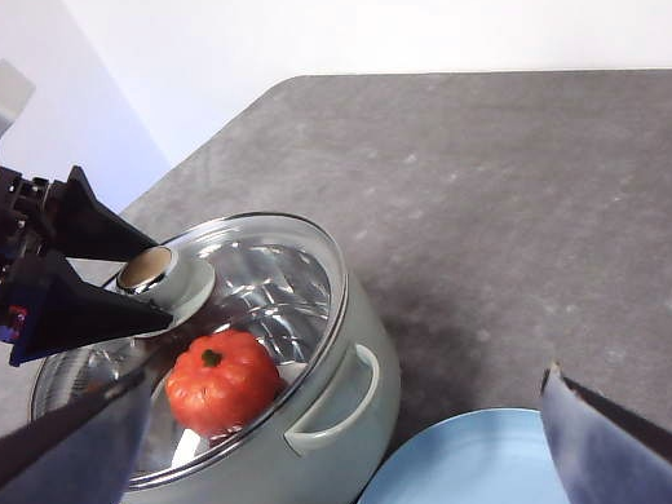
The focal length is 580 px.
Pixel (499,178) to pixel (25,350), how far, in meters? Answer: 0.477
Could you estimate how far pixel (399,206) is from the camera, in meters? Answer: 0.658
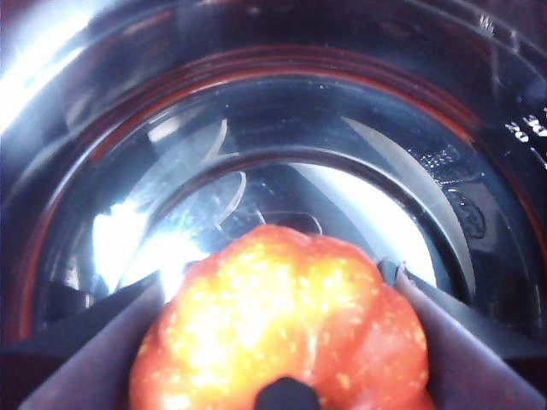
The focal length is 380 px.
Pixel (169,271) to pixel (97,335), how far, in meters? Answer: 0.042
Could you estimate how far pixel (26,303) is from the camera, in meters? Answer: 0.134
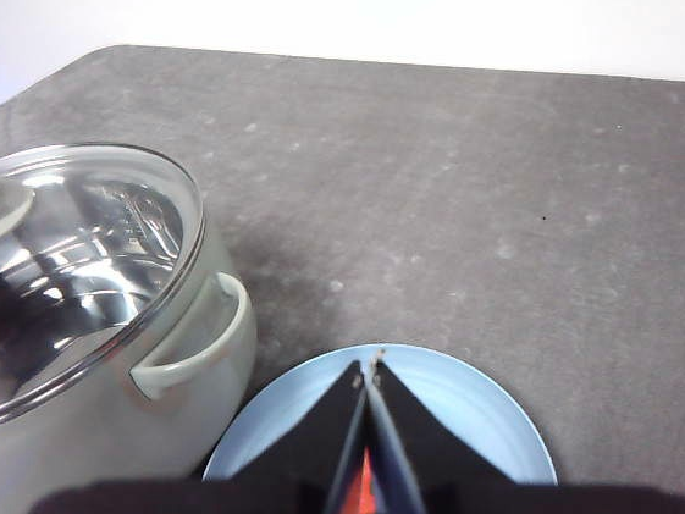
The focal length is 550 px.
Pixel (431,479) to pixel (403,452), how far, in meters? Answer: 0.009
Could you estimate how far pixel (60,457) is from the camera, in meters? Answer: 0.265
